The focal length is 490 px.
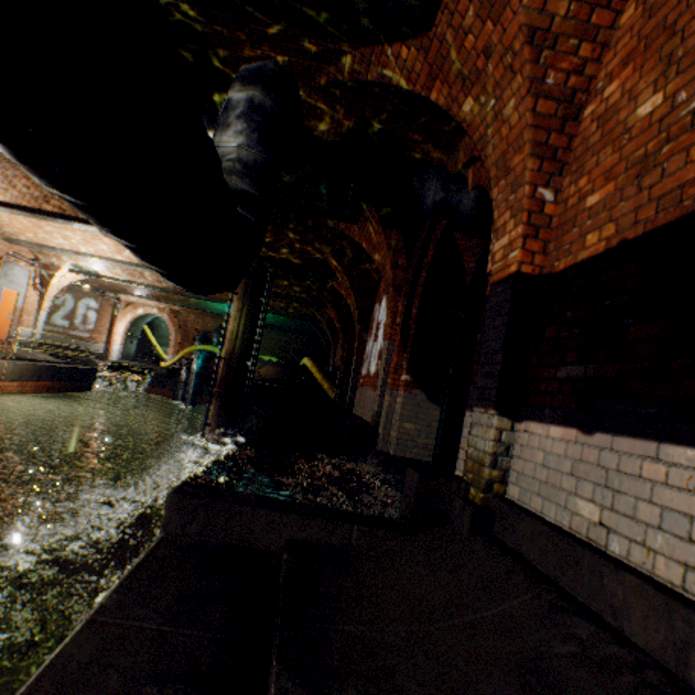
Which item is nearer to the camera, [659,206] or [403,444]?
[659,206]

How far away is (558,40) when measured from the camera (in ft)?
10.8

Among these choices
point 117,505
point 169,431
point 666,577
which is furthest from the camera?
point 169,431

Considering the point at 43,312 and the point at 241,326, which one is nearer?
the point at 241,326

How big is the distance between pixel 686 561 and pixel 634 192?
1.86 meters

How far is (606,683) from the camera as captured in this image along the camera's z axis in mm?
1686

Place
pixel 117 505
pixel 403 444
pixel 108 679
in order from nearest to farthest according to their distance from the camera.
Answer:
pixel 108 679, pixel 403 444, pixel 117 505

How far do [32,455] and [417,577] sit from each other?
2234 cm

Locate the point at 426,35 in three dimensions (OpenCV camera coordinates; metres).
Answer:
(0.67, -2.64, 4.21)

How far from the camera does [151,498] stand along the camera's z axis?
71.9ft

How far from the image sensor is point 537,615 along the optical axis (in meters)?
2.18

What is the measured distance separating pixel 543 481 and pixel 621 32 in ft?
9.45

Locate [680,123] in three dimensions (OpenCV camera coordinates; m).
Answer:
(1.62, -1.08, 2.43)

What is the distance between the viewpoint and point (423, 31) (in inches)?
163

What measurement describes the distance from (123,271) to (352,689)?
898 inches

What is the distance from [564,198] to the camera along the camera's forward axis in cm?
347

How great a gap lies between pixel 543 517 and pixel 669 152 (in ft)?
6.79

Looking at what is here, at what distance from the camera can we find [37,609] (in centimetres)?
1150

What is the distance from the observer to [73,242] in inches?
672

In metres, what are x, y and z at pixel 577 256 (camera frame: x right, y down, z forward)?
(1.46, -0.57, 3.14)

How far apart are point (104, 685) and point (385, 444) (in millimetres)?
6424

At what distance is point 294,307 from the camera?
22.6m

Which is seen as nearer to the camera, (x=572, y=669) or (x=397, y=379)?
(x=572, y=669)
